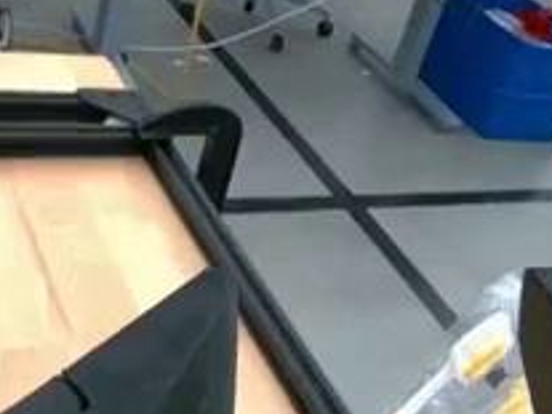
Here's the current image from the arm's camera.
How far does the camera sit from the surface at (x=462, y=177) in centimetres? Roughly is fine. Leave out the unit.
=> 280
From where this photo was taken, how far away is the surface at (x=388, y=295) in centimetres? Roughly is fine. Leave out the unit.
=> 215
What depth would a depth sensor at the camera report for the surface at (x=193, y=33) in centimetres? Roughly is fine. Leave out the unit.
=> 311
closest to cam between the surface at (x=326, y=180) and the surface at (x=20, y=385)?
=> surface at (x=20, y=385)
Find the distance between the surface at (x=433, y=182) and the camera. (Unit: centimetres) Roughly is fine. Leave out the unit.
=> 272
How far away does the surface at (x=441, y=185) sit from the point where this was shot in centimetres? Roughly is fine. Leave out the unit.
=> 273
